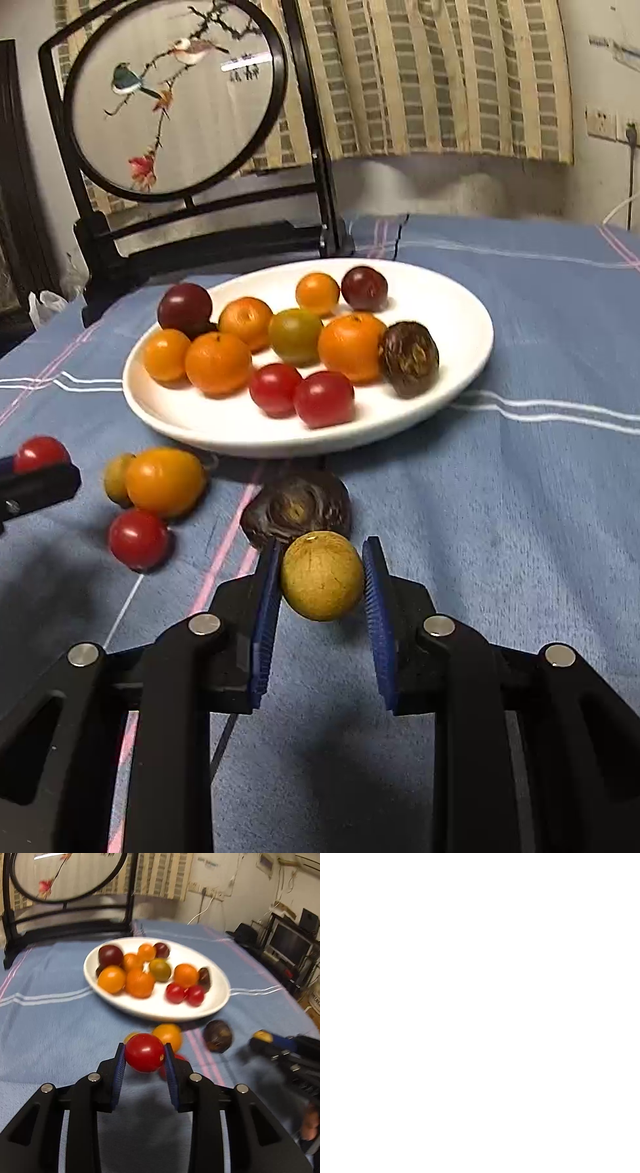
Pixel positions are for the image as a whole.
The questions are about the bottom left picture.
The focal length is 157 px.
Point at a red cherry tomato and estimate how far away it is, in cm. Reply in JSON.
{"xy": [144, 1052], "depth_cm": 10.2}
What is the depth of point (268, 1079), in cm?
15.2
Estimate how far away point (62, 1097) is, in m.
0.06
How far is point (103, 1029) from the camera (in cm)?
19.0
